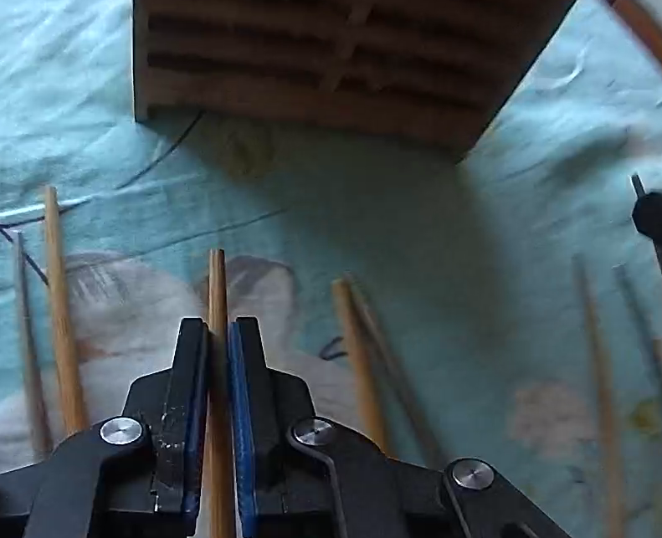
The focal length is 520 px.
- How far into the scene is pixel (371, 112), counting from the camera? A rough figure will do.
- Depth: 185 mm.
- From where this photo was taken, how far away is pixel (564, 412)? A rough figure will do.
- Maybe 177 mm.
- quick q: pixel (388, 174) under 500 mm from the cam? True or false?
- True
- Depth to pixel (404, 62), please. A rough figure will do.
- I'd say 165 mm.
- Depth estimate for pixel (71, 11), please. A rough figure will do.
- It's 186 mm away.
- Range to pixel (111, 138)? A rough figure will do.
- Around 165 mm.
